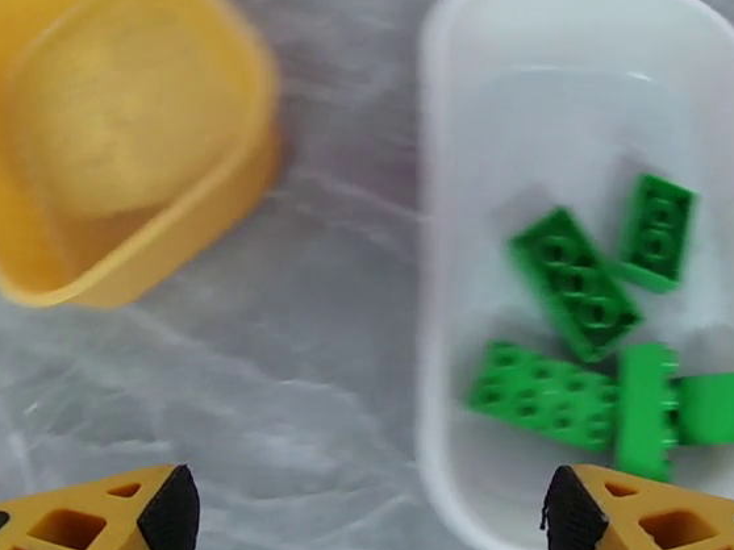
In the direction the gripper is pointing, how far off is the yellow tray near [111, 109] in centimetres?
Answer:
That'd be 24.2 cm.
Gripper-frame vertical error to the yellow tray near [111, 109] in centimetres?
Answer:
0.6 cm up in the tool frame.
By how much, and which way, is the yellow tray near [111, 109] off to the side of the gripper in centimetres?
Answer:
My estimate is 15.4 cm to the left.
